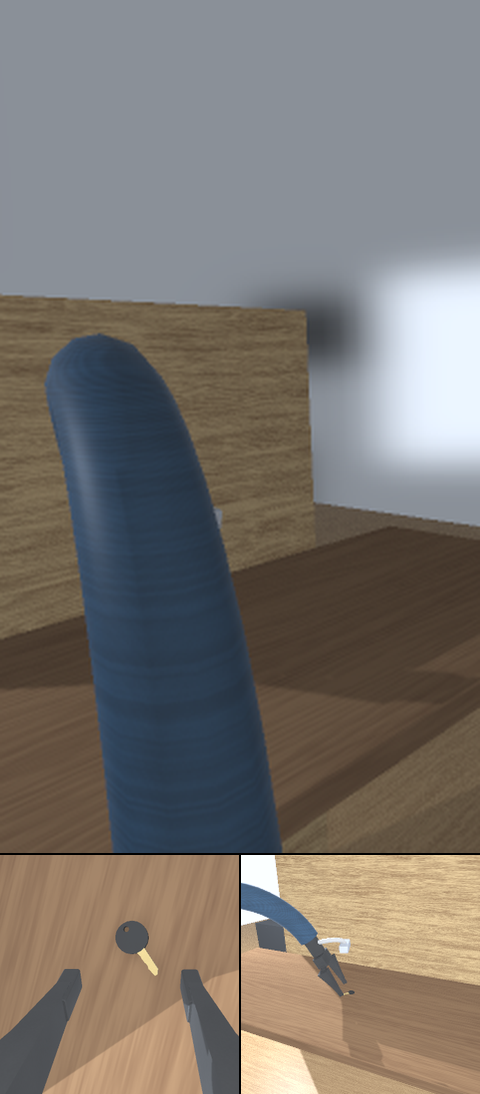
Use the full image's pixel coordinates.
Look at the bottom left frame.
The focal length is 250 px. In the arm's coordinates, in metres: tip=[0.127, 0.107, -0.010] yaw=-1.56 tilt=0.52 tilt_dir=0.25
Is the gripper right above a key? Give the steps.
Key: pixel (135, 942)
Spot straight below the gripper: (134, 977)
Offset right in the picture ≈ 0.001 m
Offset up in the picture ≈ 0.024 m
Picture right, in the arm's axes = (cos(yaw), sin(yaw)) = (cos(-1.56), sin(-1.56)) = (0.011, -1.000)
Picture up, in the arm's axes = (-sin(yaw), cos(yaw)) = (1.000, 0.011)
Move = offset right × picture right + offset up × picture up = 0.001 × (0.011, -1.000) + 0.024 × (1.000, 0.011) = (0.024, -0.001) m
Goal = tip + move = (0.127, 0.107) + (0.024, -0.001) = (0.151, 0.106) m
Distance to move = √(0.024² + (-0.001)²) = 0.024 m
Lined up (within 0.02 m)? 0.024 ≥ 0.02, so no
